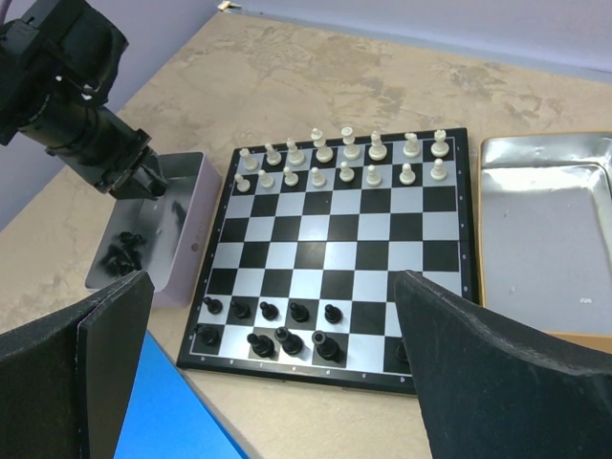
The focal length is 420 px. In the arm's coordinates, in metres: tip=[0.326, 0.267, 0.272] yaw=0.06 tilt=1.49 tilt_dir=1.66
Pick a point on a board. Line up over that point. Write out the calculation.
Board: at (309, 246)
Going straight down, the gripper lands at: (375, 414)
Offset right in the image: about -0.044 m
Offset up in the image: about 0.164 m
Image right, in the arm's axes = (cos(yaw), sin(yaw)) = (cos(0.06), sin(0.06)) = (0.998, 0.060)
Image up, in the arm's axes = (-sin(yaw), cos(yaw)) = (-0.060, 0.998)
Move = offset right * image right + offset up * image up = -0.044 * (0.998, 0.060) + 0.164 * (-0.060, 0.998) = (-0.054, 0.161) m
Goal = tip + move = (0.326, 0.267) + (-0.054, 0.161) = (0.272, 0.428) m
Distance to move = sqrt((-0.054)^2 + 0.161^2) = 0.170 m
Lined up before moving (within 0.02 m)? 0.170 >= 0.02, so no
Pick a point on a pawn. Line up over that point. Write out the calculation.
Pawn: at (345, 174)
Going straight down, the gripper lands at: (375, 414)
Offset right in the image: about 0.004 m
Offset up in the image: about 0.243 m
Image right, in the arm's axes = (cos(yaw), sin(yaw)) = (cos(0.06), sin(0.06)) = (0.998, 0.060)
Image up, in the arm's axes = (-sin(yaw), cos(yaw)) = (-0.060, 0.998)
Move = offset right * image right + offset up * image up = 0.004 * (0.998, 0.060) + 0.243 * (-0.060, 0.998) = (-0.011, 0.243) m
Goal = tip + move = (0.326, 0.267) + (-0.011, 0.243) = (0.315, 0.510) m
Distance to move = sqrt((-0.011)^2 + 0.243^2) = 0.243 m
Lined up before moving (within 0.02 m)? 0.243 >= 0.02, so no
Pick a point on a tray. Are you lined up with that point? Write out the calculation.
Tray: at (571, 270)
Going straight down, the gripper lands at: (375, 414)
Offset right in the image: about 0.183 m
Offset up in the image: about 0.104 m
Image right, in the arm's axes = (cos(yaw), sin(yaw)) = (cos(0.06), sin(0.06)) = (0.998, 0.060)
Image up, in the arm's axes = (-sin(yaw), cos(yaw)) = (-0.060, 0.998)
Move = offset right * image right + offset up * image up = 0.183 * (0.998, 0.060) + 0.104 * (-0.060, 0.998) = (0.176, 0.115) m
Goal = tip + move = (0.326, 0.267) + (0.176, 0.115) = (0.502, 0.382) m
Distance to move = sqrt(0.176^2 + 0.115^2) = 0.210 m
Lined up (within 0.02 m)? 0.210 >= 0.02, so no
